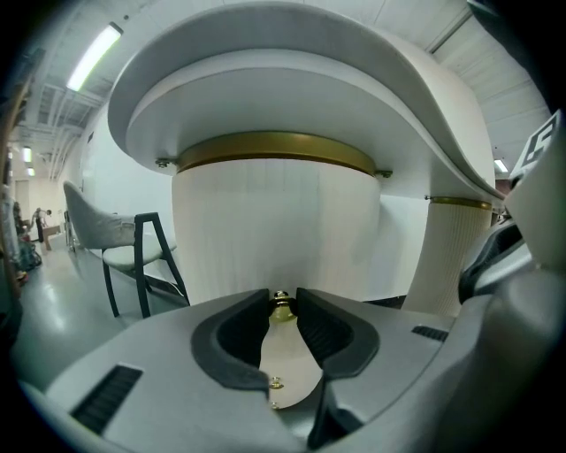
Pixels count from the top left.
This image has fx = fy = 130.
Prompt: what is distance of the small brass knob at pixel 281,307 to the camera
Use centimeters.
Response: 9.7 centimeters.

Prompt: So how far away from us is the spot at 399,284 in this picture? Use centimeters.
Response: Around 71.8 centimeters.

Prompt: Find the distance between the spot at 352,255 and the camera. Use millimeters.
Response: Close to 116 millimeters.

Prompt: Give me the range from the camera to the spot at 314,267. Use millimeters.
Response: Approximately 108 millimeters.

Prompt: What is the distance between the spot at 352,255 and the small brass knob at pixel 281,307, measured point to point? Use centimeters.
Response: Around 7.9 centimeters.

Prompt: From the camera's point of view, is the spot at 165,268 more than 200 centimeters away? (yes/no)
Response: no

